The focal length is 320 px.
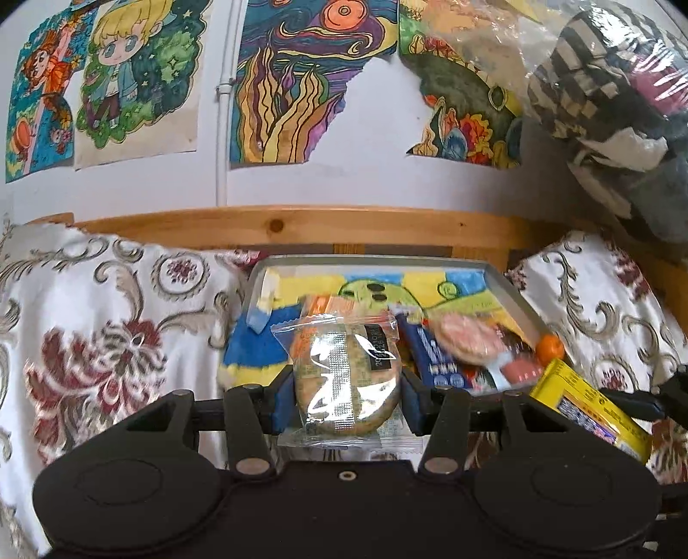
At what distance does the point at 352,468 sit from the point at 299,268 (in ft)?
1.321

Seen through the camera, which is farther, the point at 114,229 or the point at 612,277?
the point at 114,229

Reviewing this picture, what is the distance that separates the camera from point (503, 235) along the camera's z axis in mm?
493

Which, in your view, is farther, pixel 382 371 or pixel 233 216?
pixel 233 216

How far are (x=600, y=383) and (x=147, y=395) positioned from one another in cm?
45.2

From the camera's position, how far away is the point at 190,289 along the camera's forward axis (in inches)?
11.92

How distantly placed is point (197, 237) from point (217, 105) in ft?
0.705

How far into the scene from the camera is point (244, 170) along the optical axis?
45.9 cm

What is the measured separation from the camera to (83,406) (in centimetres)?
17.1

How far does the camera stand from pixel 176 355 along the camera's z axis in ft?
0.810

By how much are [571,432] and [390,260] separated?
411 millimetres

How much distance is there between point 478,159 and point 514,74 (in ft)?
0.664

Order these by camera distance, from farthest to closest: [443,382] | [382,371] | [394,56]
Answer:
[394,56] > [443,382] > [382,371]

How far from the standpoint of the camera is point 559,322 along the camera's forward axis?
34.4 centimetres

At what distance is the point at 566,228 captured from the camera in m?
0.514

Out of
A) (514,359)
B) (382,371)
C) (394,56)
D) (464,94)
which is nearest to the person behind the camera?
(382,371)

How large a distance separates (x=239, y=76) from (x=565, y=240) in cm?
57.8

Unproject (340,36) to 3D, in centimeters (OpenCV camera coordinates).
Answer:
(-1.2, -41.8, 39.4)

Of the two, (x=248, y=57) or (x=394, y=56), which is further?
(x=394, y=56)

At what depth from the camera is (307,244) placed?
451 mm

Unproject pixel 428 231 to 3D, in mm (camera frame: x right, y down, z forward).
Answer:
(122, -98, 472)

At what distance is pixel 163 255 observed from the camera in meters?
0.314

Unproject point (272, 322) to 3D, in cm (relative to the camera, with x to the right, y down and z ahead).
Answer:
(-8.6, 3.1, 36.4)
